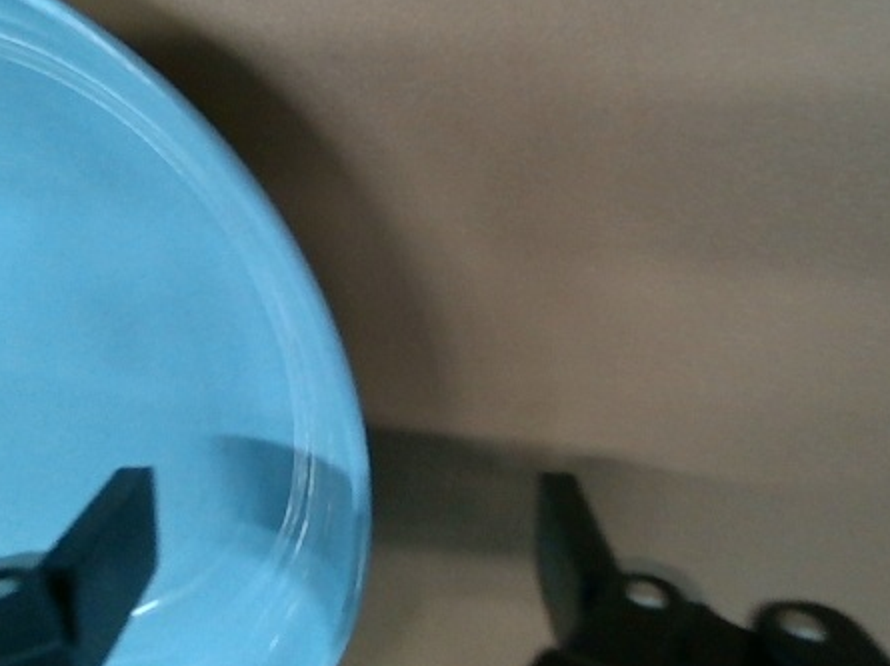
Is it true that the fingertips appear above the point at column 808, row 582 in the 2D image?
yes

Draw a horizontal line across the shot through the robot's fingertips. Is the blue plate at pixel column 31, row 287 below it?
no

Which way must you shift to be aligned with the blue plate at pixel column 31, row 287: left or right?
left

